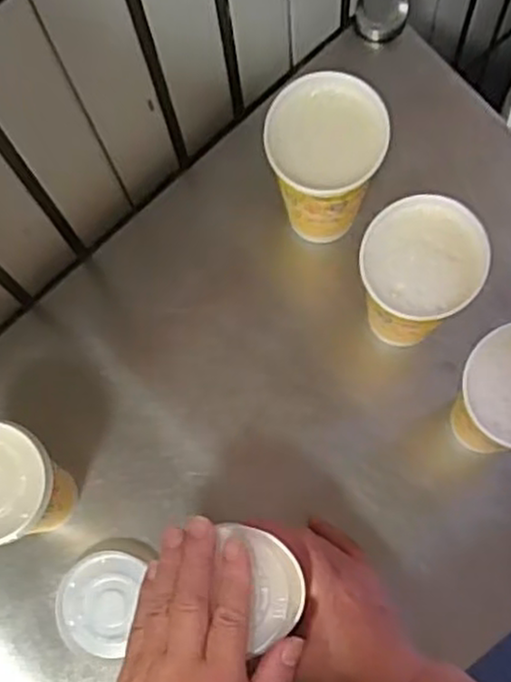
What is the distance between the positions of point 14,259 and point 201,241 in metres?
0.147

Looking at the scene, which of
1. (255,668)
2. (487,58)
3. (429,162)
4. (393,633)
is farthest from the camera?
(487,58)

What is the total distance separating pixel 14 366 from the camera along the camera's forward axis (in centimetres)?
57.4

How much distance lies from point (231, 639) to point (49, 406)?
0.267 m

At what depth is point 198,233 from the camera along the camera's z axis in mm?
614

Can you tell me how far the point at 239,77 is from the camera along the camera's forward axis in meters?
0.616

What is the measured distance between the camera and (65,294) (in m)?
0.610

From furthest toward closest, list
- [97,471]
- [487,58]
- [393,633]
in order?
[487,58], [97,471], [393,633]

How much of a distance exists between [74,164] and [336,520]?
31.7 centimetres

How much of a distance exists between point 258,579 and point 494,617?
195 millimetres

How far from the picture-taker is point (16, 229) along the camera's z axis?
549 millimetres

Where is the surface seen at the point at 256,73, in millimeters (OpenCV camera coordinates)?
(0, -198, 626)

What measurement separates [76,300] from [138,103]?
0.154 meters

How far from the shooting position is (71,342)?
22.99 inches

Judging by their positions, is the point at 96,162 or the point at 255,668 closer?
the point at 255,668

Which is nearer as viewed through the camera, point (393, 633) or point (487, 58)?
point (393, 633)

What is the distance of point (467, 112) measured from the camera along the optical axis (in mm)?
599

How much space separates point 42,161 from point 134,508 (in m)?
0.250

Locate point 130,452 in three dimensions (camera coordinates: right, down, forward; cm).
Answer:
(-9.8, 8.9, 54.8)

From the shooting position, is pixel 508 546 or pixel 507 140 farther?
pixel 507 140

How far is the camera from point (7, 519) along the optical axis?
1.416 feet

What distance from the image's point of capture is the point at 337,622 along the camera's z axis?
0.418m

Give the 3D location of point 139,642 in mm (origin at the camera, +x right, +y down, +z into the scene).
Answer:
(-68, 175, 386)
